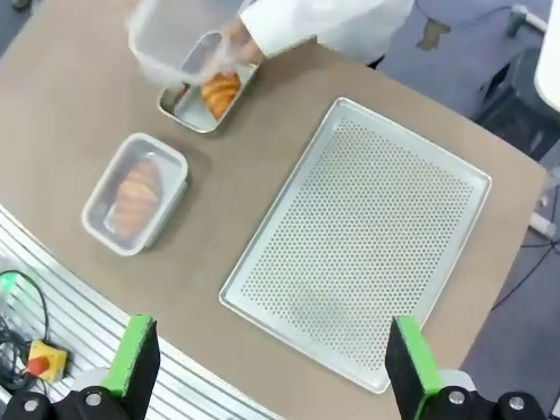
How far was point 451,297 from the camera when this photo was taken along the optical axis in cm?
62.4

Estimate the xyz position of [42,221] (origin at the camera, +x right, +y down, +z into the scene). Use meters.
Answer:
(-0.468, 0.024, 0.720)

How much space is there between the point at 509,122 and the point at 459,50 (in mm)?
535

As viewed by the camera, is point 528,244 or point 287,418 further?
point 528,244

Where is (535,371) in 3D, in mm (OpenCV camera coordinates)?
(1042, 660, 1360)

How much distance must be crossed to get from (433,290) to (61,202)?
691 millimetres

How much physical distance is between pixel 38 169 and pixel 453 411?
858 millimetres

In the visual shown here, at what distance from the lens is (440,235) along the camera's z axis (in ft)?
2.116

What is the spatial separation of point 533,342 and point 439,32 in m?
1.412

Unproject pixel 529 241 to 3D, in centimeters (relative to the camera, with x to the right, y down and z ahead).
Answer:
(100.8, 12.8, 144.9)

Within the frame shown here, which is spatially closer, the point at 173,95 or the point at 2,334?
the point at 173,95

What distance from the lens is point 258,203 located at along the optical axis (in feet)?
2.250

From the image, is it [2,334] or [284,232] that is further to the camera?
[2,334]

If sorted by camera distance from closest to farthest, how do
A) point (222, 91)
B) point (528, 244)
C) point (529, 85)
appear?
point (222, 91) → point (529, 85) → point (528, 244)

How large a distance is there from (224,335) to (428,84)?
1.440 m

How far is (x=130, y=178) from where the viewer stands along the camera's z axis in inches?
26.85

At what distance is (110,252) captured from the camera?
69.5 centimetres

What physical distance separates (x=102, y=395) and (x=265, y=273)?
0.572 m

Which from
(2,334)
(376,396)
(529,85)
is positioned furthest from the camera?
(529,85)

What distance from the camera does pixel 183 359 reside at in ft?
2.555

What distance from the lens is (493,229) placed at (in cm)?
63.9

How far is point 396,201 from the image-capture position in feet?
2.173

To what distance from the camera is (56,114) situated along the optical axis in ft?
2.502
